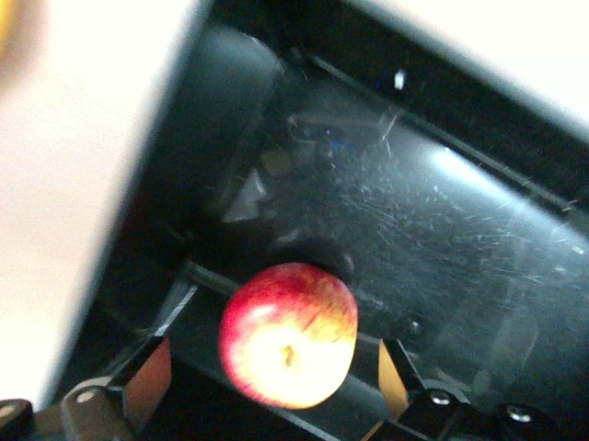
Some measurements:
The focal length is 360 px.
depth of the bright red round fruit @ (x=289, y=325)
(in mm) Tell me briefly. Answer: The bright red round fruit @ (x=289, y=325) is at a depth of 169 mm.
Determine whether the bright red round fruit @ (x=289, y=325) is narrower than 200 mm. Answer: Yes
